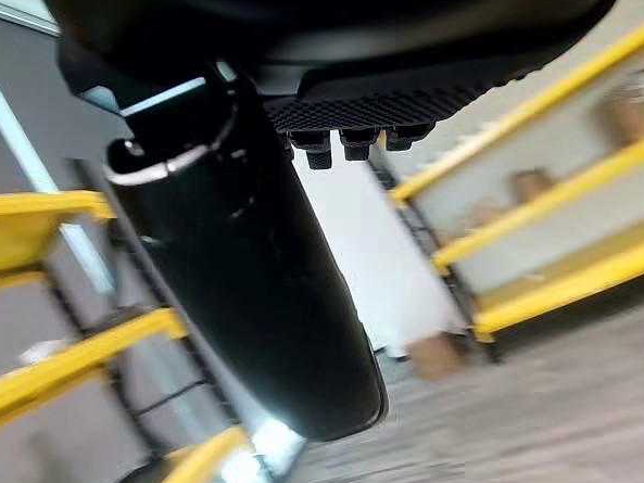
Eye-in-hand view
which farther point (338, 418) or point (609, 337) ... Point (609, 337).
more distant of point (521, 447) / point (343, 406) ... Point (521, 447).
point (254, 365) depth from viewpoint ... 6.1 cm.
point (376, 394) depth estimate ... 7.9 cm.
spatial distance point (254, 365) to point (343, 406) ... 2.4 cm.
